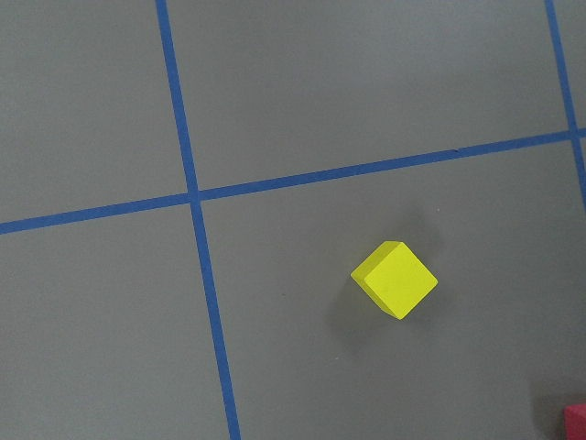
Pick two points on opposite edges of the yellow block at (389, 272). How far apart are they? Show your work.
Actual size ≈ 6.2 cm
Edge pixels: (372, 254), (418, 302)
Apparent size = √((418 - 372)² + (302 - 254)²) = 66 px
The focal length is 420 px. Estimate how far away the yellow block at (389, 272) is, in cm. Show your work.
Depth = focal length × actual size / apparent size = 420 × 6.2 / 66 = 39.5 cm
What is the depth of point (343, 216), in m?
0.423
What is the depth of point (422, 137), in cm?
43.4
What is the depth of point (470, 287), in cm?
43.4
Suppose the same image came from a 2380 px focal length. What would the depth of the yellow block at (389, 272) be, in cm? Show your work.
Depth = focal length × actual size / apparent size = 2380 × 6.2 / 66 = 223.6 cm
